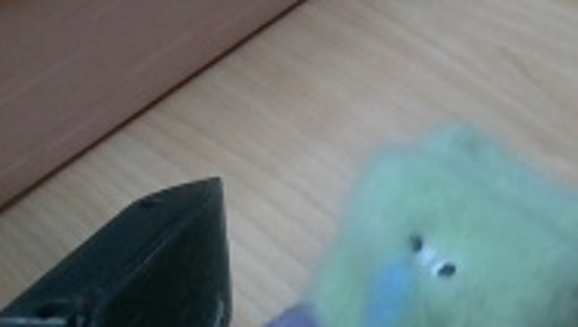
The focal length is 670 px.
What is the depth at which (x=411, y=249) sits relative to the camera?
15.1cm

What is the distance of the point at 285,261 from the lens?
219 mm

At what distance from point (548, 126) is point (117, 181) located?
6.25 inches

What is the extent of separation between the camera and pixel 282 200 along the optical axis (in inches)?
9.28

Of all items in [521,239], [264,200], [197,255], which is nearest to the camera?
[197,255]

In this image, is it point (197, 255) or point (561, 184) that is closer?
point (197, 255)

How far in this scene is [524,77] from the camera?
242 millimetres

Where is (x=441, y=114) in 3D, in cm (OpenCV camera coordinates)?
(5.7, -1.8, 24.1)

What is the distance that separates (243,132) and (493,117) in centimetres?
9.5

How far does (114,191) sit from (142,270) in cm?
19.0

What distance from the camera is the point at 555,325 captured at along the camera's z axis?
5.41 inches

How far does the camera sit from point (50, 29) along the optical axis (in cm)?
23.9

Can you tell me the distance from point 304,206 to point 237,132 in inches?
1.87

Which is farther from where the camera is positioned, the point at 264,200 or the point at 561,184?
the point at 264,200

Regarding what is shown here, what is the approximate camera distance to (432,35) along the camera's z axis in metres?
0.271

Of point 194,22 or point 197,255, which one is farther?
point 194,22

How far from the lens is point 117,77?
0.266 metres

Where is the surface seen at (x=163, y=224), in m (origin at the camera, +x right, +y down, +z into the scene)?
(-0.014, 0.007, 0.085)

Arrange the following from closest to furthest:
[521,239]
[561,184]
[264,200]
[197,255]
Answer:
[197,255]
[521,239]
[561,184]
[264,200]

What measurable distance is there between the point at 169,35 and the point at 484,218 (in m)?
0.162

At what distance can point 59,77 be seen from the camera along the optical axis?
0.251 meters

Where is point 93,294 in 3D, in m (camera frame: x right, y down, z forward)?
(-0.019, 0.013, 0.070)

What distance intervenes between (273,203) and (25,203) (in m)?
0.095
